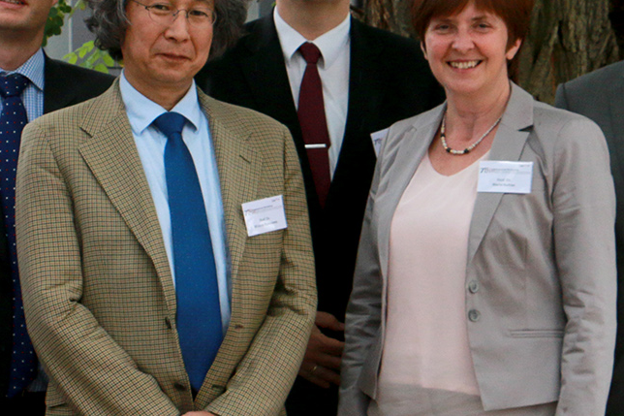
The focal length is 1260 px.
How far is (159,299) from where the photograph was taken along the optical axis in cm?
274

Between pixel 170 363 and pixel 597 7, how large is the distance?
1941mm

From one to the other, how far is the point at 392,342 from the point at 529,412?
34 centimetres

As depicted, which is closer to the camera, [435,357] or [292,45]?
[435,357]

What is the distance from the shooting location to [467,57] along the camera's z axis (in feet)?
9.68

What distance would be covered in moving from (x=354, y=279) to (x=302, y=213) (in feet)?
0.90

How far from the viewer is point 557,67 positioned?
12.9 feet

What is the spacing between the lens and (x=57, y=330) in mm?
2644

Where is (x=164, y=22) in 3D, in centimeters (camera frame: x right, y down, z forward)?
(-33, -42, 284)

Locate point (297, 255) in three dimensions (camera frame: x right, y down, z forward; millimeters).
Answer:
(-34, 111, 2958)

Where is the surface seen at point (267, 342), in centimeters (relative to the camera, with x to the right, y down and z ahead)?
(-10, 30, 283)

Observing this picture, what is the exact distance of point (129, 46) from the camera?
289cm

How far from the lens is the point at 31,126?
285 centimetres

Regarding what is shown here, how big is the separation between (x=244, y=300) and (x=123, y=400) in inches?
14.4

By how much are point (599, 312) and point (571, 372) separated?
14 cm

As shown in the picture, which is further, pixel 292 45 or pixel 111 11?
pixel 292 45

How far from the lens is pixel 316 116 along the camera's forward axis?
345cm

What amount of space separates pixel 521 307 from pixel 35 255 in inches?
42.3

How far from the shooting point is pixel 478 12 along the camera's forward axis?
295 centimetres

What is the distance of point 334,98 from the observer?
3515 mm
